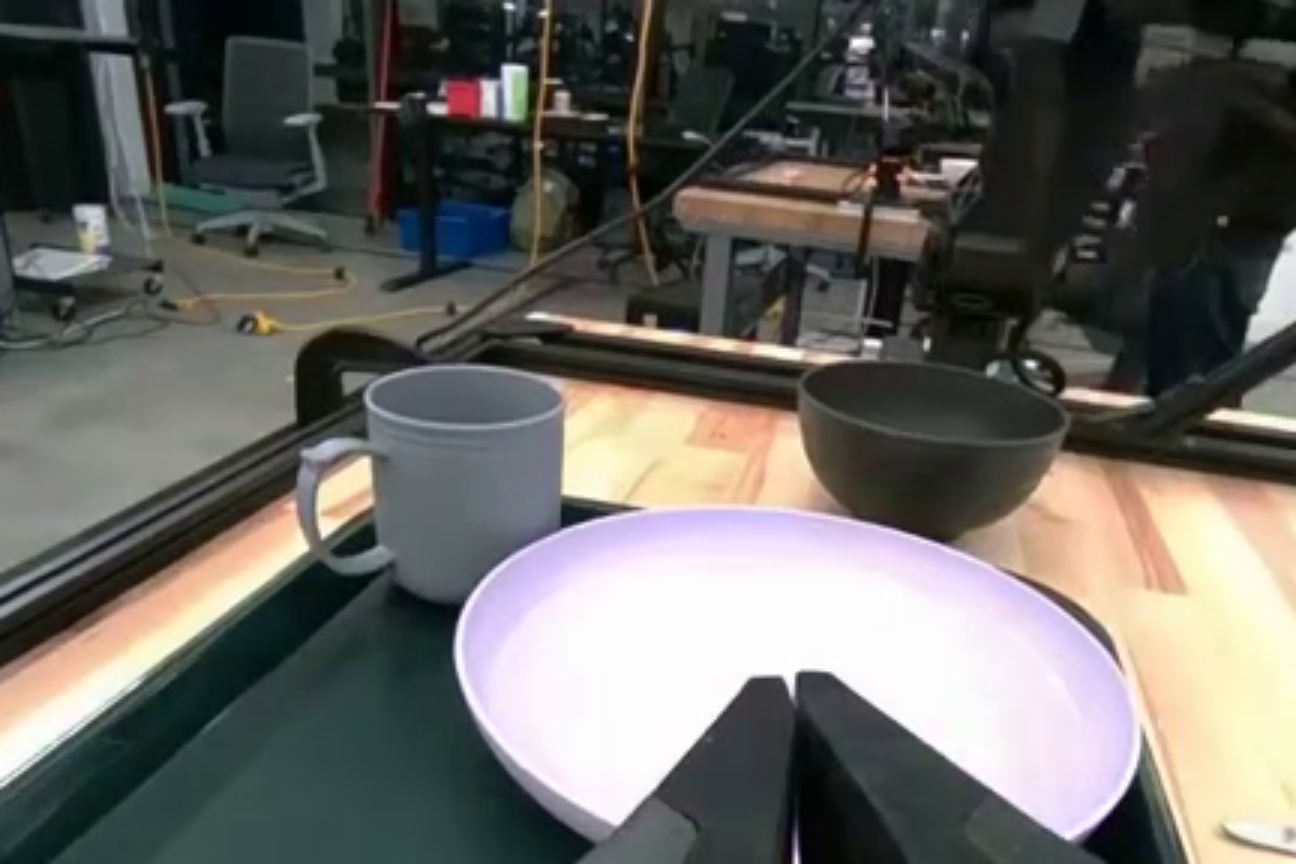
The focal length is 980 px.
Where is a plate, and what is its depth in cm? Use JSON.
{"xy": [655, 604], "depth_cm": 44.4}
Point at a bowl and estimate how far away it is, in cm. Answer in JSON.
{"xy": [949, 466], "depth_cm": 48.7}
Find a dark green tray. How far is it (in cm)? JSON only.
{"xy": [289, 778], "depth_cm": 33.6}
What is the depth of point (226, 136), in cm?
427.4
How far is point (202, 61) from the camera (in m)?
4.392
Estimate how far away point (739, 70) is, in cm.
416.0
